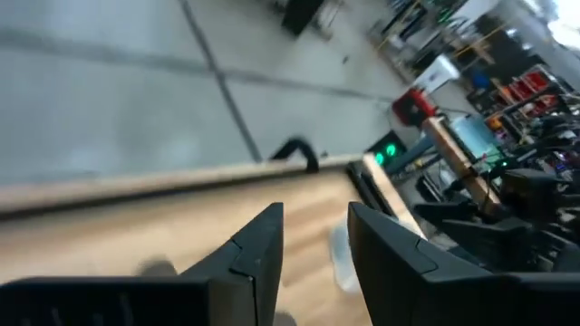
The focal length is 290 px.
The camera sees point (191, 254) at a depth of 16.2 in.
The camera sees point (135, 100) at a depth of 63.4 in.
The camera sees point (443, 186) at a depth of 97.8 in.
The camera sees point (156, 161) at a depth of 57.8 in.
The camera sees point (530, 230) at a depth of 11.5 in.
